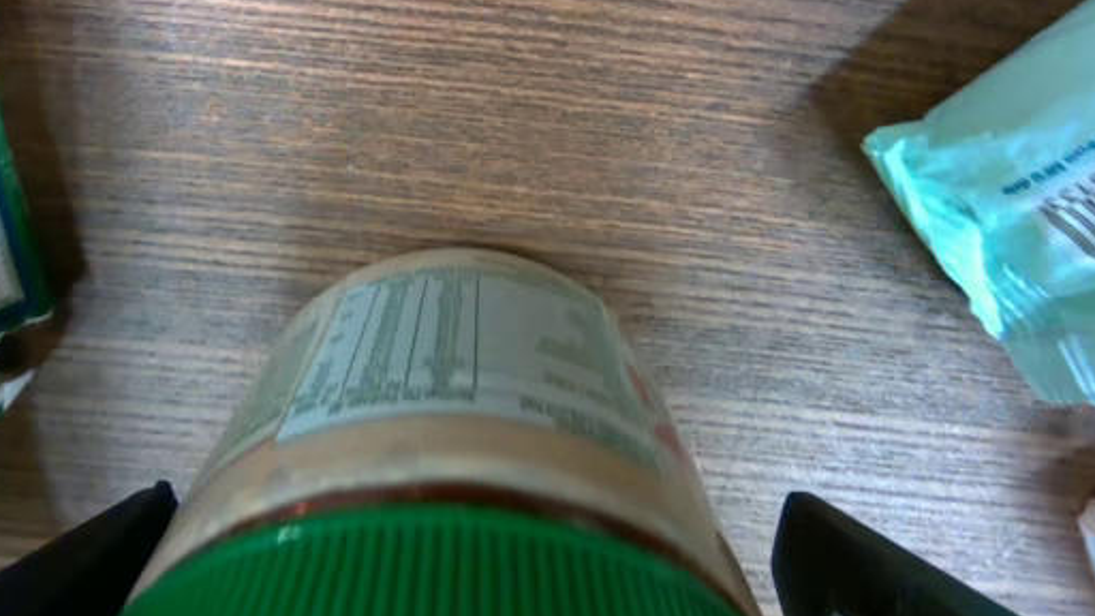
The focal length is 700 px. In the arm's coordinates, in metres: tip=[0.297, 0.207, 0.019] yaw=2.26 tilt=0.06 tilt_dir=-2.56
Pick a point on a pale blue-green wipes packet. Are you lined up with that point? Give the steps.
Pale blue-green wipes packet: at (1023, 174)
Spot straight below the gripper: (475, 408)
Gap right in the image ≈ 0.067 m
Gap up in the image ≈ 0.047 m
Image right, in the arm's axes = (cos(yaw), sin(yaw)) = (cos(2.26), sin(2.26)) = (-0.636, 0.772)
Image up, in the arm's axes = (-sin(yaw), cos(yaw)) = (-0.772, -0.636)
Move = gap right × image right + gap up × image up = 0.067 × (-0.636, 0.772) + 0.047 × (-0.772, -0.636) = (-0.079, 0.022) m
Goal = tip + move = (0.297, 0.207) + (-0.079, 0.022) = (0.218, 0.229) m
Distance to move = √((-0.079)² + 0.022²) = 0.082 m
Lined up (within 0.02 m)? 0.082 ≥ 0.02, so no
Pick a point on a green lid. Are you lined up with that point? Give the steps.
Green lid: at (424, 578)
Spot straight below the gripper: (475, 408)
Gap right in the image ≈ -0.004 m
Gap up in the image ≈ 0.027 m, after correcting for the viewing angle (in raw pixels, the point is below the landing spot)
Image right, in the arm's axes = (cos(yaw), sin(yaw)) = (cos(2.26), sin(2.26)) = (-0.636, 0.772)
Image up, in the arm's axes = (-sin(yaw), cos(yaw)) = (-0.772, -0.636)
Move = gap right × image right + gap up × image up = -0.004 × (-0.636, 0.772) + 0.027 × (-0.772, -0.636) = (-0.018, -0.020) m
Goal = tip + move = (0.297, 0.207) + (-0.018, -0.020) = (0.279, 0.187) m
Distance to move = √((-0.018)² + (-0.020)²) = 0.027 m
Lined up (within 0.02 m)? 0.027 ≥ 0.02, so no
